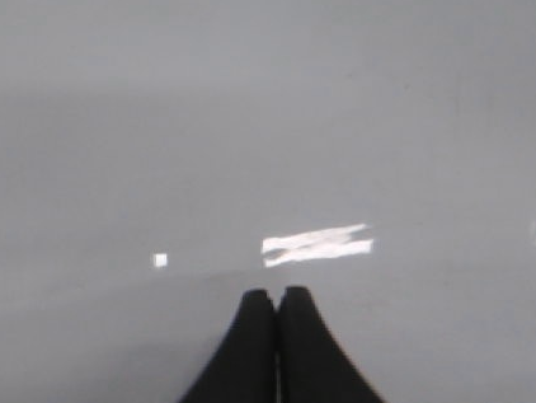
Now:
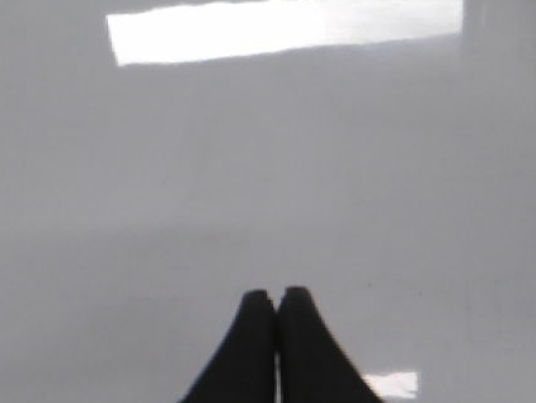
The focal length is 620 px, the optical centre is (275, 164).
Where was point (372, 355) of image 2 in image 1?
[347, 156]
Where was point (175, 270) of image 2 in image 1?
[129, 54]
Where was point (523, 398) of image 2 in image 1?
[504, 205]
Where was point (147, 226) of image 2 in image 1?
[95, 2]
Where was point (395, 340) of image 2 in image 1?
[373, 141]
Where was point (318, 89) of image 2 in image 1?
out of view
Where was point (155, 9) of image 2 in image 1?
out of view
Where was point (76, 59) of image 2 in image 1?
out of view
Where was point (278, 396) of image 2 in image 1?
on the gripper
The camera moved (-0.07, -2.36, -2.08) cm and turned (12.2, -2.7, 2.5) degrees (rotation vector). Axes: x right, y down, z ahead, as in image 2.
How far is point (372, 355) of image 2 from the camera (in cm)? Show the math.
In image 1: (347, 156)
Lens distortion: small
Corrected for the turn = (347, 156) rotated by (-12.2, 2.7, -2.5) degrees = (381, 286)
Parallax in y = 286 - 355 = -69 px
Pixels from centre = 286 - 164 = 122 px
Depth = (focal length * move down - pixels from centre * move ahead) / parallax = (620 * (-2.36) - 122 * (-2.08)) / (-69) = (-1463.2 - (-253.76)) / (-69) = -1209.44 / (-69) = 17.5 cm
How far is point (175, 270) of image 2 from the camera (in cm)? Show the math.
In image 1: (129, 54)
Lens distortion: small
Corrected for the turn = (129, 54) rotated by (-12.2, 2.7, -2.5) degrees = (160, 193)
Parallax in y = 193 - 270 = -77 px
Pixels from centre = 193 - 164 = 29 px
Depth = (focal length * move down - pixels from centre * move ahead) / parallax = (620 * (-2.36) - 29 * (-2.08)) / (-77) = (-1463.2 - (-60.32)) / (-77) = -1402.88 / (-77) = 18.2 cm
